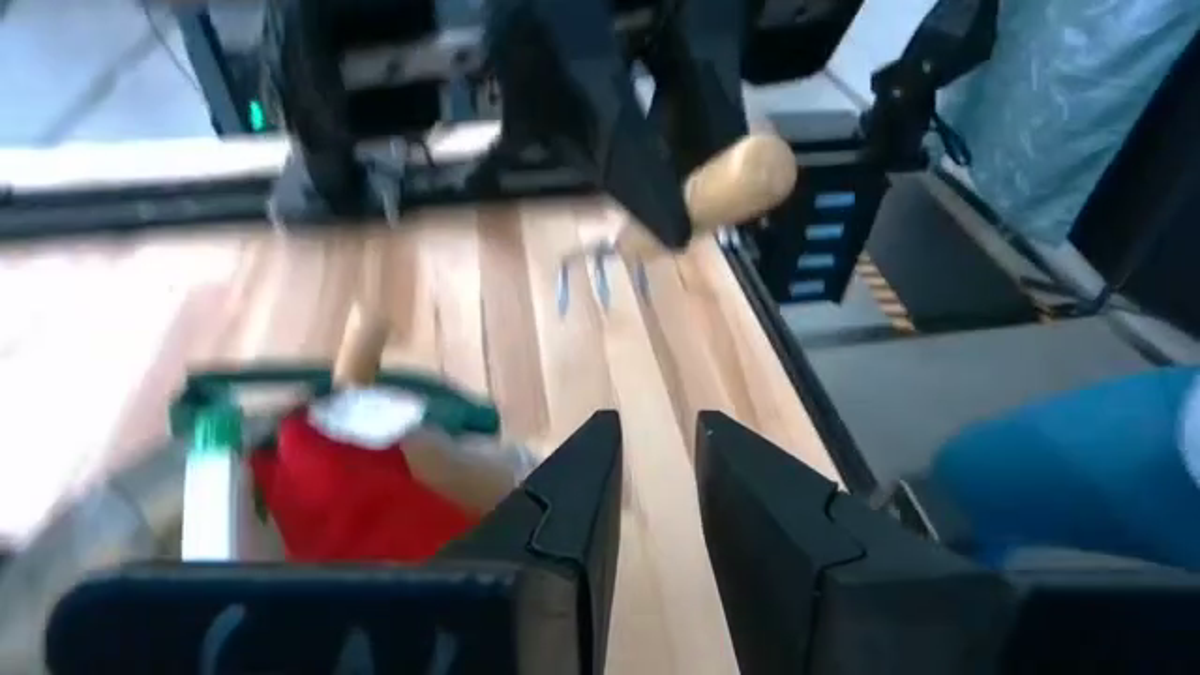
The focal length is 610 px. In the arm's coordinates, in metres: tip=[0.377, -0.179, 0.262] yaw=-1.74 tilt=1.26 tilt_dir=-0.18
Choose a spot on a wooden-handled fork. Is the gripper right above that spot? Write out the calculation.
Wooden-handled fork: pixel (741, 179)
Where the gripper would land: below the image
Gap right in the image ≈ 0.020 m
Gap up in the image ≈ 0.060 m
Image right, in the arm's axes = (cos(yaw), sin(yaw)) = (cos(-1.74), sin(-1.74)) = (-0.168, -0.986)
Image up, in the arm's axes = (-sin(yaw), cos(yaw)) = (0.986, -0.168)
Move = gap right · image right + gap up · image up = 0.020 · (-0.168, -0.986) + 0.060 · (0.986, -0.168) = (0.056, -0.030) m
Target = tip + move = (0.377, -0.179) + (0.056, -0.030) = (0.433, -0.209) m
Length of the move = √(0.056² + (-0.030)²) = 0.064 m
Lined up (within 0.02 m)? 0.064 ≥ 0.02, so no
